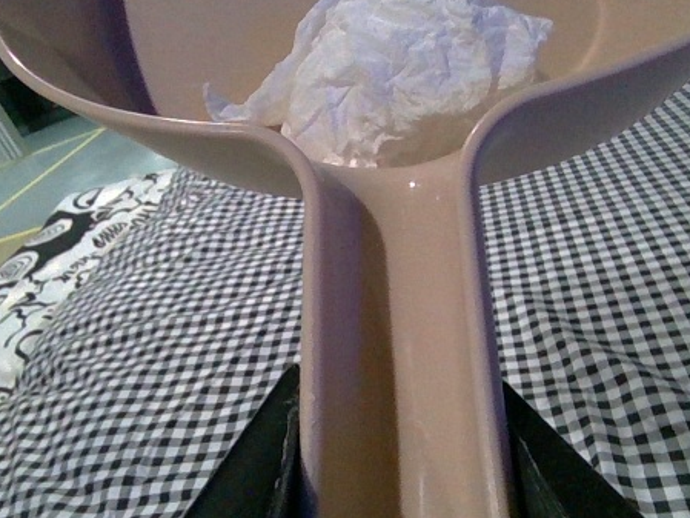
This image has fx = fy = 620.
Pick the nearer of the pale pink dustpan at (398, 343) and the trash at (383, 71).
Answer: pale pink dustpan
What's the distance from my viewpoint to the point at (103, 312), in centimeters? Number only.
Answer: 86.0
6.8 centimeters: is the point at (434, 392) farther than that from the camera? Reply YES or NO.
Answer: YES.
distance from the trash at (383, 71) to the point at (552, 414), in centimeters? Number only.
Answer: 45.5
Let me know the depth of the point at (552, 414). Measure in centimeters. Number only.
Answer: 53.2
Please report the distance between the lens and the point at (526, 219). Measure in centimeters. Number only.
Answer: 82.0
